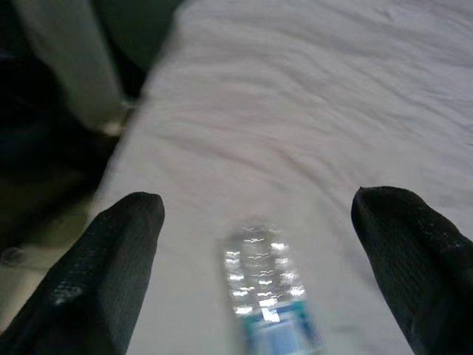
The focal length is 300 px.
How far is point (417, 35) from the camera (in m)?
0.503
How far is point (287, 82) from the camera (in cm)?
43.2
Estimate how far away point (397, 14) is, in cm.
54.8
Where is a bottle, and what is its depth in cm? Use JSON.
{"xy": [270, 296], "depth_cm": 25.2}
